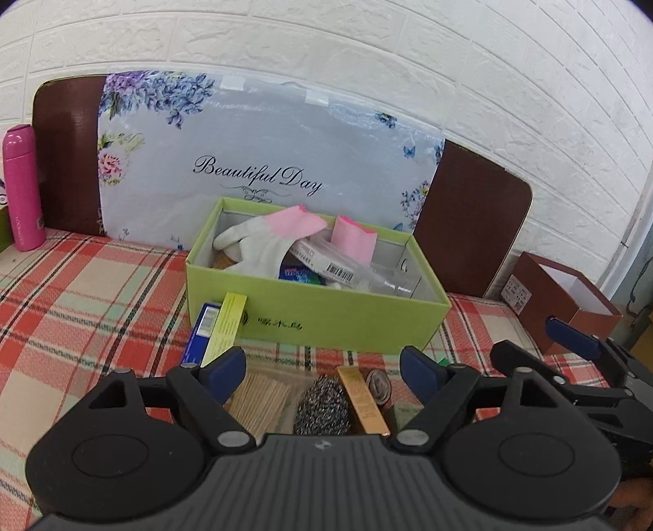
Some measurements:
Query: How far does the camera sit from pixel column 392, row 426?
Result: about 26.1 cm
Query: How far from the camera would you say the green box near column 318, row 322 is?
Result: about 31.1 cm
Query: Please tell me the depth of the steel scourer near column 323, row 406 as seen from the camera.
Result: about 24.0 cm
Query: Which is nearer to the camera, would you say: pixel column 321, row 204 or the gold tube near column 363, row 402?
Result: the gold tube near column 363, row 402
